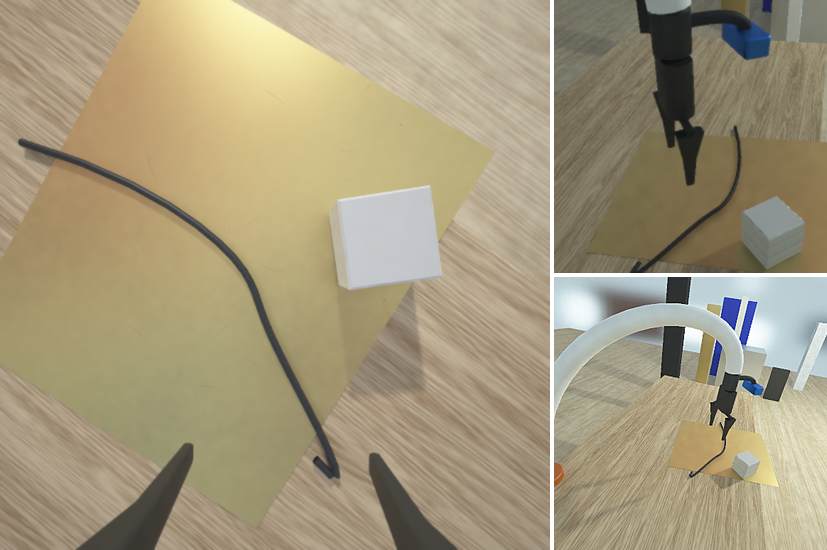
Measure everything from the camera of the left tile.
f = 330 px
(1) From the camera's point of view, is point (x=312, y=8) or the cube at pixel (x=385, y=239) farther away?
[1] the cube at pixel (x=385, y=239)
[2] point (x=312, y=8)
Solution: 2
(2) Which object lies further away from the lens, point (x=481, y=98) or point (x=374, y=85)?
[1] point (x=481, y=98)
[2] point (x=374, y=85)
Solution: 1
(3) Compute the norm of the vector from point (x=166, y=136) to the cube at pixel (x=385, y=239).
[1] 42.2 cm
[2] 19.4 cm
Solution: 2
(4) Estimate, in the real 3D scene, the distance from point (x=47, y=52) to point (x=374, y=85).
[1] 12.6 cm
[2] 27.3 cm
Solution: 2
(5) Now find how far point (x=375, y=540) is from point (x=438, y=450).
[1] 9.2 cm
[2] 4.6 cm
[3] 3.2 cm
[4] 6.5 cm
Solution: 1
